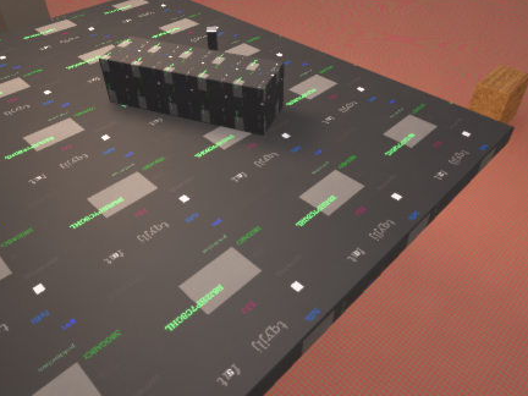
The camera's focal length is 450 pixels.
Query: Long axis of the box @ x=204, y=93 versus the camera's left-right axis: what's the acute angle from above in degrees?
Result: 21°
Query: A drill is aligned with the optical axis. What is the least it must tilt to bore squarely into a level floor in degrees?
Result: 47°
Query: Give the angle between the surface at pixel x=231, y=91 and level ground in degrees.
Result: 90°
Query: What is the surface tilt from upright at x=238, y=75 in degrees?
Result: 90°
